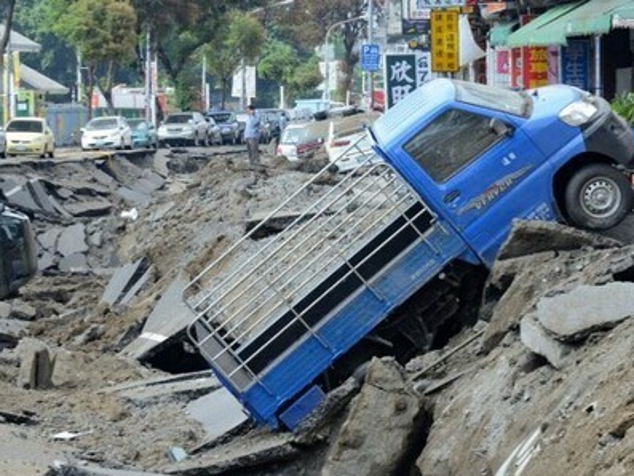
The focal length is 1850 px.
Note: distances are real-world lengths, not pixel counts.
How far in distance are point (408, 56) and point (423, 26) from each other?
9.66m

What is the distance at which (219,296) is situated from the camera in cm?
1477

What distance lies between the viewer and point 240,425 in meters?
14.7

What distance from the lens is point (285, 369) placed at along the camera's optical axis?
14.4 m

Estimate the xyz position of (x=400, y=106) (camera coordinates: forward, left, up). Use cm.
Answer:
(1586, -71, 113)

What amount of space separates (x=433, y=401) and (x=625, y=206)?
3545 mm

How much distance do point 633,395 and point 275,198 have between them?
2094cm

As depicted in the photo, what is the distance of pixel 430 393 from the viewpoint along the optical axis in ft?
41.5

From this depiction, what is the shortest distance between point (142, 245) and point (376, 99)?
35.6m

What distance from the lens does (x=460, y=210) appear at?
48.2 ft

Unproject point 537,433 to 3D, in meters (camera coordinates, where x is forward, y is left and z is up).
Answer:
(9.81, -1.17, -1.04)

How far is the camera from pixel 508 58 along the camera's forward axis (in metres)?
44.6

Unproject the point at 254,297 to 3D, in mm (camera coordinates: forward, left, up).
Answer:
(14611, 491, -472)

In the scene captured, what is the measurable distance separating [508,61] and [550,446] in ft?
118

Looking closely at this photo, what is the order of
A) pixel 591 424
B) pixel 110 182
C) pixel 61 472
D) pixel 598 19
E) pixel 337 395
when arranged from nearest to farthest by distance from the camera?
1. pixel 591 424
2. pixel 61 472
3. pixel 337 395
4. pixel 598 19
5. pixel 110 182

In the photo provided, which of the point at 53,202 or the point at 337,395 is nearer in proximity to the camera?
the point at 337,395

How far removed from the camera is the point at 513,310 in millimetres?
12682

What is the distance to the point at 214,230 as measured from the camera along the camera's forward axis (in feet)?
89.6

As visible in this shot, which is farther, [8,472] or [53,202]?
[53,202]

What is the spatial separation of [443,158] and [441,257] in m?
0.87

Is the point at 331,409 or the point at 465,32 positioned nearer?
the point at 331,409

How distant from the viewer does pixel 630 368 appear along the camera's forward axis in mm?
9470

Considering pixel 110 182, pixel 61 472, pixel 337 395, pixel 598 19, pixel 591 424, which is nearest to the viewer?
pixel 591 424
